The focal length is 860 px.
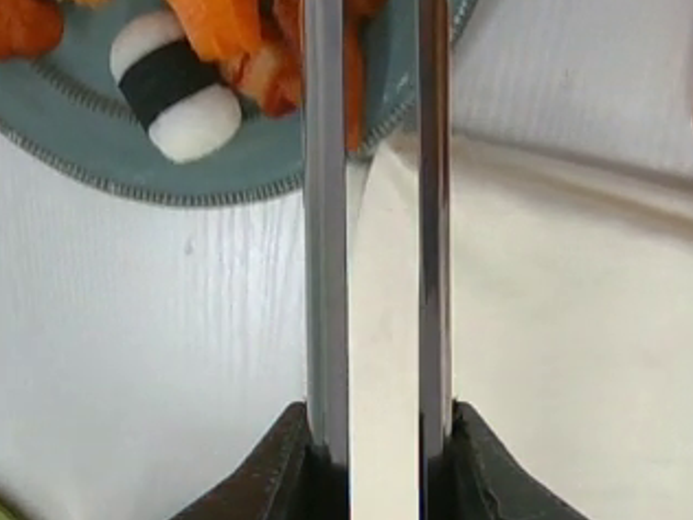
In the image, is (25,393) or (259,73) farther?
(25,393)

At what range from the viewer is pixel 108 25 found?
12.42 inches

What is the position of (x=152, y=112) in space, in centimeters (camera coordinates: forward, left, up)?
(28.9, 6.3, 4.8)

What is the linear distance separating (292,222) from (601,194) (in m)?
0.12

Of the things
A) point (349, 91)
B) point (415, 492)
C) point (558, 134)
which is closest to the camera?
point (349, 91)

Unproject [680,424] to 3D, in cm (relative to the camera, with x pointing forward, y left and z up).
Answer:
(30.7, -12.4, -6.1)

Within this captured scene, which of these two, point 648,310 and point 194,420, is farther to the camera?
point 194,420

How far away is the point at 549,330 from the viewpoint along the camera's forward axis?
308mm

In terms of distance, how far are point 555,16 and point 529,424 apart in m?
0.15

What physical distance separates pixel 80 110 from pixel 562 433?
0.22 m

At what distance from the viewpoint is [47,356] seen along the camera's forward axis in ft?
1.28

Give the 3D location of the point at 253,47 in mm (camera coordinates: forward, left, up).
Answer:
(279, 29, 67)

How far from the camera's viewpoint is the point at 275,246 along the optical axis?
1.124ft

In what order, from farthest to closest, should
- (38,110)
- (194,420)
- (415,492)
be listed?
(194,420)
(415,492)
(38,110)

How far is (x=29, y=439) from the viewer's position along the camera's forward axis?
41.1cm

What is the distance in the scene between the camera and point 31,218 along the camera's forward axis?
0.36 meters

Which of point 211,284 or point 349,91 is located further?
point 211,284

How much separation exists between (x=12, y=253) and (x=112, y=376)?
68 millimetres

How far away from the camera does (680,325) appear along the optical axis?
29.1cm

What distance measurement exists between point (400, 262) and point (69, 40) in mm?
144

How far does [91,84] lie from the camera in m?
0.32

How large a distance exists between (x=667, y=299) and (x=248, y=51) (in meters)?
0.16

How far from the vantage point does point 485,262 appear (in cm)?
30.3
